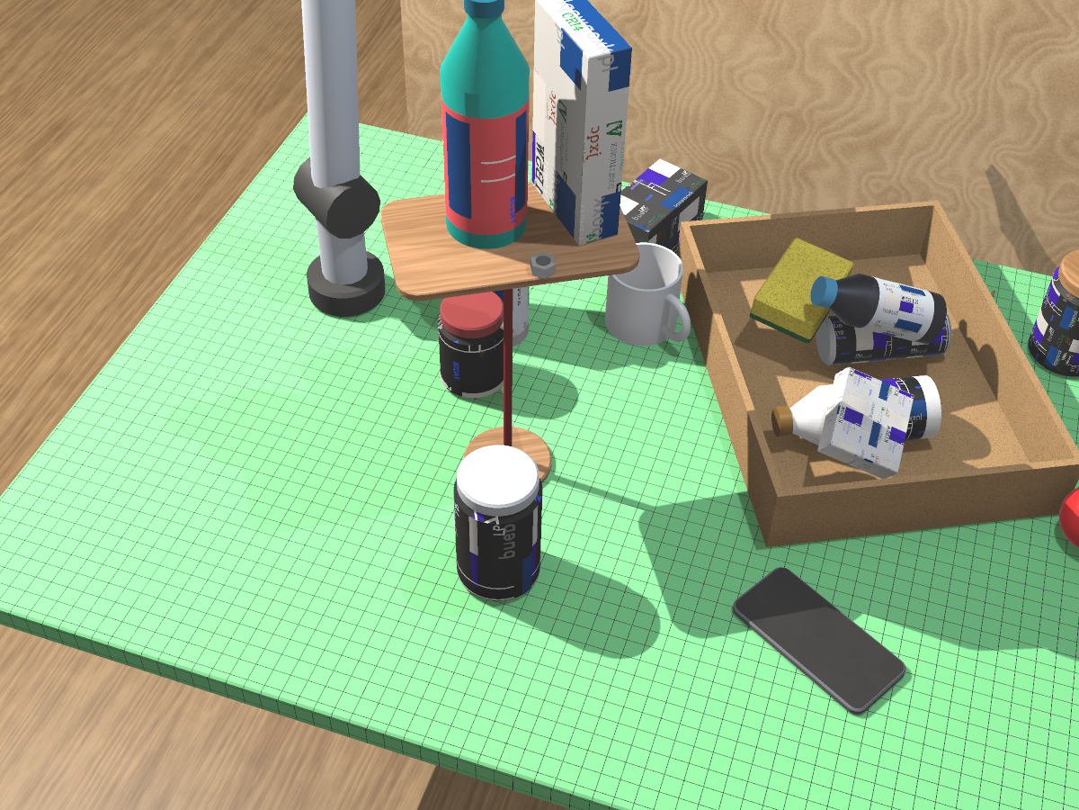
Q: Need depth of the mug @ [647, 308] from the camera.
A: 1.46 meters.
Q: For the phone @ [819, 640] and the box @ [579, 116], which is farther from the camera?
A: The phone.
Q: Find the depth of the sponge @ [794, 290].
A: 1.44 meters.
Q: Who's closer to the camera, the surface at [912, 264] or the surface at [1034, 425]?
A: The surface at [1034, 425].
Q: Say whether the surface at [820, 650] is located less than 0.6 meters from the camera that shot this. Write 1 for yes and 0 for no.
A: 0
